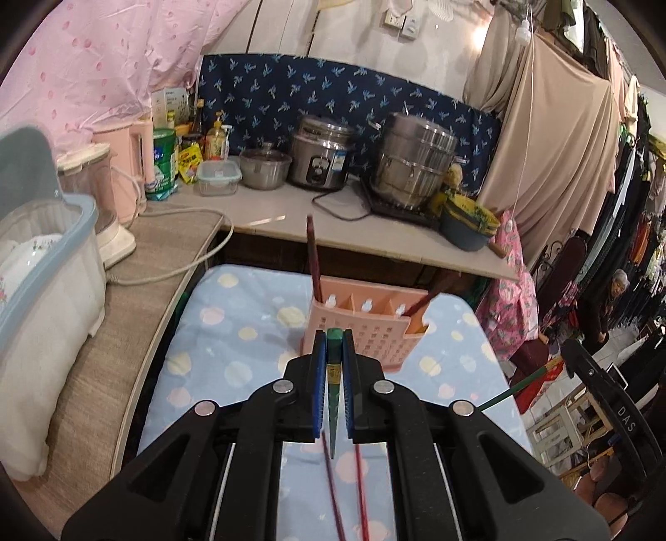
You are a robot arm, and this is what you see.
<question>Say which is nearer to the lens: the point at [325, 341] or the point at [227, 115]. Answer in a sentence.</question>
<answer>That's the point at [325, 341].</answer>
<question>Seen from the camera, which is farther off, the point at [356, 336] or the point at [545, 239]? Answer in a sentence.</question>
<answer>The point at [545, 239] is further away.</answer>
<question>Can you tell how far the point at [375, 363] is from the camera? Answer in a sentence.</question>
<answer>That's 3.7 inches.</answer>
